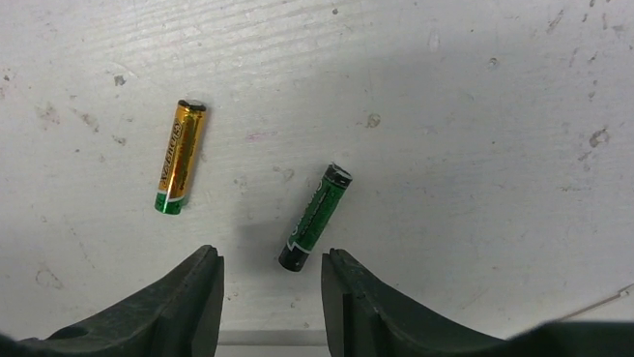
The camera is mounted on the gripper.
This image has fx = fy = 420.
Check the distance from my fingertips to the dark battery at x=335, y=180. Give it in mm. 35 mm
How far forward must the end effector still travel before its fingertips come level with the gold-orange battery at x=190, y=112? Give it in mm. 37 mm
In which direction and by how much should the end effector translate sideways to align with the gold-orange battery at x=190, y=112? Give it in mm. 28 mm left
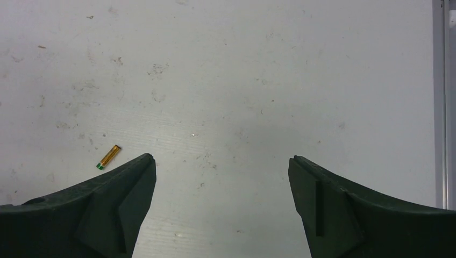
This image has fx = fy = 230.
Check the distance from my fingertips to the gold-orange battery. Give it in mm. 264 mm
